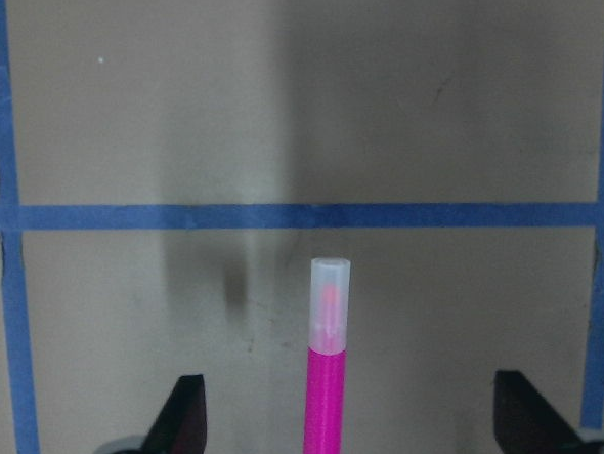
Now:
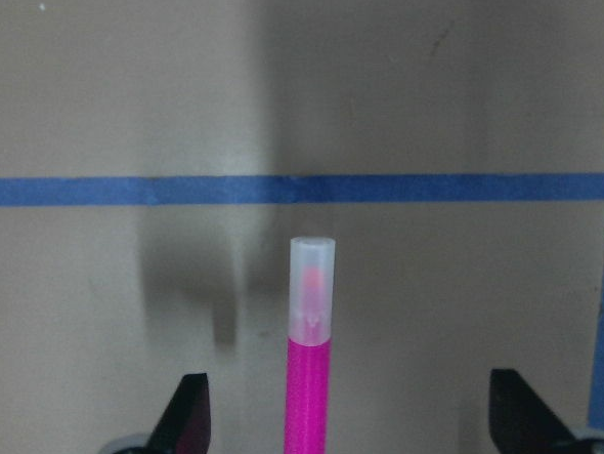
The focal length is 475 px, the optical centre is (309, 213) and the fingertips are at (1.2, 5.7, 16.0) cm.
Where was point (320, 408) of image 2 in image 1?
[337, 412]
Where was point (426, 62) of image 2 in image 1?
[430, 106]
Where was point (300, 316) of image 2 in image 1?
[319, 328]
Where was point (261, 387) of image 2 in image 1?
[284, 392]
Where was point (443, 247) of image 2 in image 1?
[447, 268]
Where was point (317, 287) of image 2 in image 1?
[335, 302]
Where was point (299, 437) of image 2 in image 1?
[317, 438]
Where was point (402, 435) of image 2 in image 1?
[410, 437]
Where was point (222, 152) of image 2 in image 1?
[252, 183]
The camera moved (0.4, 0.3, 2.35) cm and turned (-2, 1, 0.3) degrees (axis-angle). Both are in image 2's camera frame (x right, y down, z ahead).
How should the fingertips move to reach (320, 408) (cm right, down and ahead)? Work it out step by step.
Match in image 1: (337, 412)
Lens distortion: small
With the camera's turn undone = (337, 412) rotated by (2, -1, -0.3) degrees = (329, 392)
Parallax in y = 392 - 408 = -16 px
Pixels from centre = 392 - 213 = 179 px
Depth = (focal length * move down - pixels from centre * move ahead) / parallax = (475 * 0.3 - 179 * 2.35) / (-16) = (142.5 - 420.65) / (-16) = -278.15 / (-16) = 17.4 cm
Right of the camera = (x - centre x) * depth / focal length = (320 - 309) * 17.4 / 475 = 0.4 cm
Down from the camera = (y - centre y) * depth / focal length = (408 - 213) * 17.4 / 475 = 7.1 cm
Offset = (right, down, depth) - fingertips = (0.4, 7.1, 17.4) - (1.2, 5.7, 16.0) = (-0.8, 1.4, 1.4) cm
Is that point where the fingertips would close? maybe
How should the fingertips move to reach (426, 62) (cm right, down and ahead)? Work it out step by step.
Match in image 1: (430, 106)
Lens distortion: small
With the camera's turn undone = (430, 106) rotated by (2, -1, -0.3) degrees = (422, 88)
Parallax in y = 88 - 62 = 26 px
Pixels from centre = 88 - 213 = -125 px
Depth = (focal length * move down - pixels from centre * move ahead) / parallax = (475 * 0.3 - (-125) * 2.35) / 26 = (142.5 - (-293.75)) / 26 = 436.25 / 26 = 16.8 cm
Right of the camera = (x - centre x) * depth / focal length = (426 - 309) * 16.8 / 475 = 4.1 cm
Down from the camera = (y - centre y) * depth / focal length = (62 - 213) * 16.8 / 475 = -5.3 cm
Offset = (right, down, depth) - fingertips = (4.1, -5.3, 16.8) - (1.2, 5.7, 16.0) = (2.9, -11.0, 0.8) cm
Is that point where the fingertips would close? no
